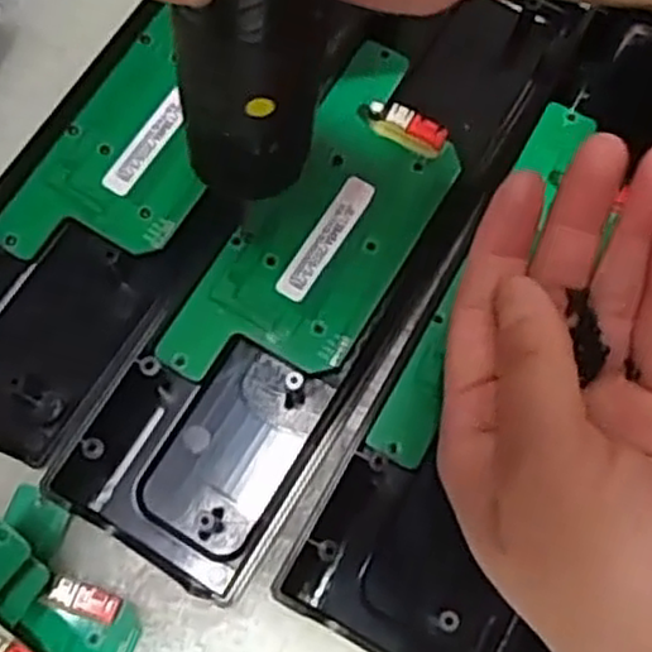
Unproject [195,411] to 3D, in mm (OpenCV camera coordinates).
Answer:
(-43, 28, 286)

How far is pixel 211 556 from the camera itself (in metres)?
0.27

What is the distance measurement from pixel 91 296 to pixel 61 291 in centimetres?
1.1

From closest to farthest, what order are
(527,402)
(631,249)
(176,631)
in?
(527,402), (631,249), (176,631)

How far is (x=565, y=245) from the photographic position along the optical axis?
9.01 inches

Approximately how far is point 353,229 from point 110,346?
0.298 ft

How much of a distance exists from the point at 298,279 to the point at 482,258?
0.254 ft

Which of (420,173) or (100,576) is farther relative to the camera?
(420,173)

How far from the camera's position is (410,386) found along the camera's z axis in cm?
28.3

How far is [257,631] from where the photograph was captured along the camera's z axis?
27.1 cm

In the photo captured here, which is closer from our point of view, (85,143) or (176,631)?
(176,631)

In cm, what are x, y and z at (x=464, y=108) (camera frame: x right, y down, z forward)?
(5.0, -7.8, 31.2)

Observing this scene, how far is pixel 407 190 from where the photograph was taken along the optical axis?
0.30 metres

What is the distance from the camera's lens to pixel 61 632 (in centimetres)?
26.7

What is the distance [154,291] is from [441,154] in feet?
0.36

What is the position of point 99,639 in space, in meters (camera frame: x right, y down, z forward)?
(-0.070, 0.097, 0.266)

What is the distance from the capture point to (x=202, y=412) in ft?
0.94

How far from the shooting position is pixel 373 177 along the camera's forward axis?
0.989 feet

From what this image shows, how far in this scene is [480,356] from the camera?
0.23 m

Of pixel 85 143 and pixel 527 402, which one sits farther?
pixel 85 143

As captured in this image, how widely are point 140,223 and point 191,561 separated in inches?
4.51

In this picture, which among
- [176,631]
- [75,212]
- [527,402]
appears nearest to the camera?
[527,402]

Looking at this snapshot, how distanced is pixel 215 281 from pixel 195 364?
0.03 m
